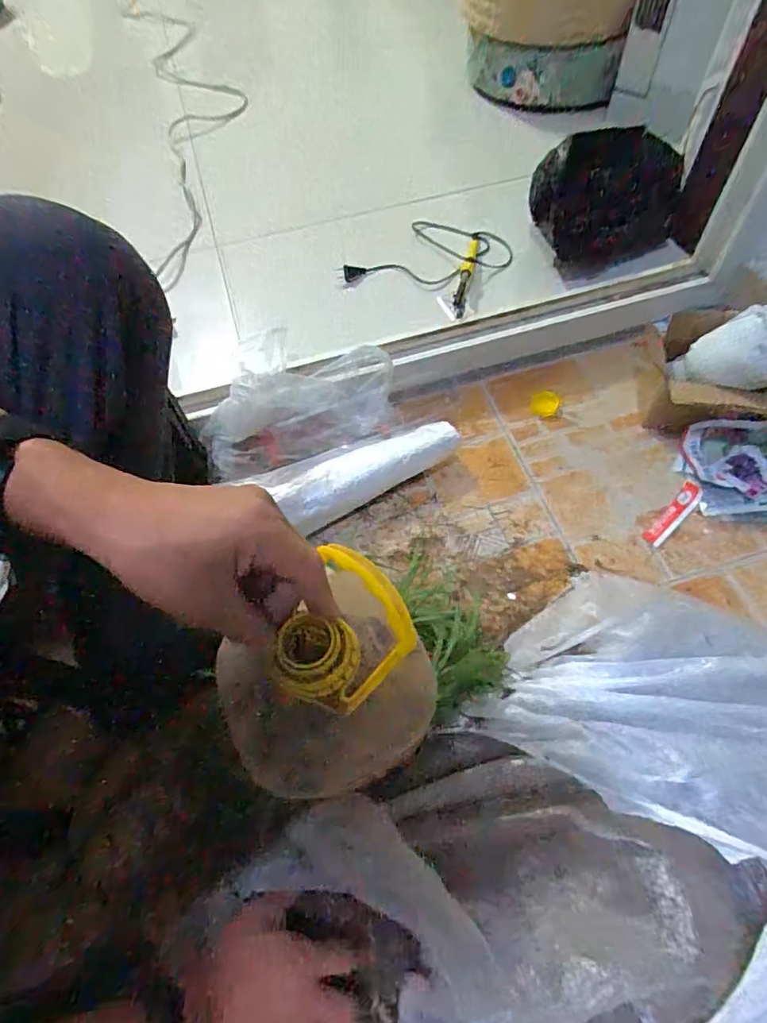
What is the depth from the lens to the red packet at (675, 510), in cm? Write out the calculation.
Edges: (700, 484), (649, 546)
True size parallel to the image plane ≈ 10.6 cm
Size in the image = √((700 − 649)² + (546 − 484)²) = 80 px
Focal length ≈ 540 px
Distance from the camera = focal length × true size / size in the image = 540 × 10.6 / 80 = 71.5 cm
